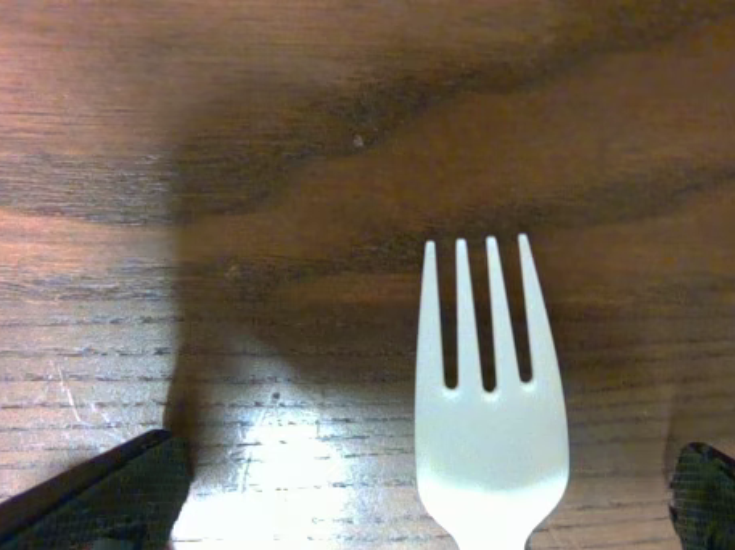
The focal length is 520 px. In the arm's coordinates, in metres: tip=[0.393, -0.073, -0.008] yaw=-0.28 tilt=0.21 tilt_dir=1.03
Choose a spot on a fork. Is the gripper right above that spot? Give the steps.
Fork: at (491, 435)
Spot straight below the gripper: (423, 478)
Error right in the image ≈ 0.011 m
Error up in the image ≈ 0.012 m
Image right, in the arm's axes = (cos(yaw), sin(yaw)) = (cos(-0.28), sin(-0.28)) = (0.961, -0.276)
Image up, in the arm's axes = (-sin(yaw), cos(yaw)) = (0.276, 0.961)
Move = error right × image right + error up × image up = 0.011 × (0.961, -0.276) + 0.012 × (0.276, 0.961) = (0.014, 0.008) m
Target = tip + move = (0.393, -0.073) + (0.014, 0.008) = (0.407, -0.065) m
Length of the move = √(0.014² + 0.008²) = 0.016 m
Lined up (within 0.02 m)? 0.016 < 0.02, so yes
